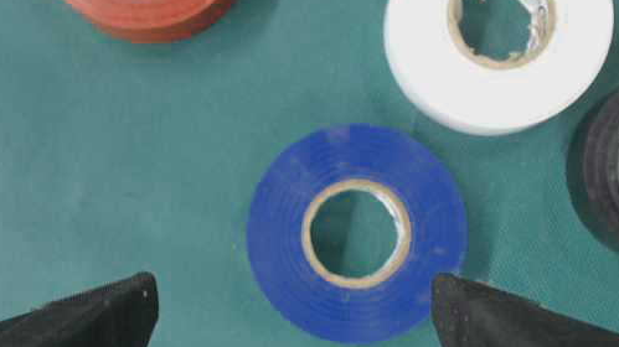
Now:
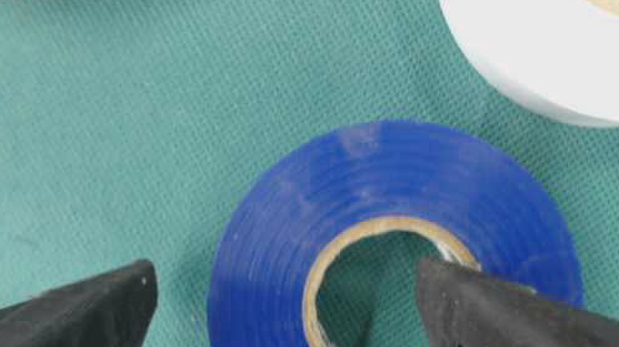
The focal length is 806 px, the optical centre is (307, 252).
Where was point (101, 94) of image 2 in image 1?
[183, 108]
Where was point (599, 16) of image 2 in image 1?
[474, 67]
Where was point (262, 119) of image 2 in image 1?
[280, 125]
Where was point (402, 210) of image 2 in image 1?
[361, 175]
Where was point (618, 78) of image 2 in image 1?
[486, 103]
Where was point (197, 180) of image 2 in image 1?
[240, 161]
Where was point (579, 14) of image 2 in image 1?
[463, 66]
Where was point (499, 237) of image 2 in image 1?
[417, 192]
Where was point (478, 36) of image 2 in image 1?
[406, 77]
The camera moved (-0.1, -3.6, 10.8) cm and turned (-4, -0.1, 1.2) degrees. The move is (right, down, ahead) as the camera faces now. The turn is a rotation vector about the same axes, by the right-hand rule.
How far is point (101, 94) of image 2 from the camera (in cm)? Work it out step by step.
In image 1: (183, 108)
Lens distortion: small
Corrected for the turn = (183, 108) rotated by (4, 0.1, -1.2) degrees = (179, 52)
Shift in x = 179 - 101 = 78 px
Pixels from centre = 179 - 307 = -128 px
Depth = (focal length * move right - pixels from centre * move ahead) / shift = (806 * (-0.1) - (-128) * 10.8) / 78 = (-80.6 - (-1382.4)) / 78 = 1301.8 / 78 = 16.7 cm
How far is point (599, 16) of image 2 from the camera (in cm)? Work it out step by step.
In image 1: (474, 67)
Lens distortion: small
Corrected for the turn = (474, 67) rotated by (4, 0.1, -1.2) degrees = (474, 3)
Shift in x = 474 - 599 = -125 px
Pixels from centre = 474 - 307 = 167 px
Depth = (focal length * move right - pixels from centre * move ahead) / shift = (806 * (-0.1) - 167 * 10.8) / (-125) = (-80.6 - 1803.6) / (-125) = -1884.2 / (-125) = 15.1 cm
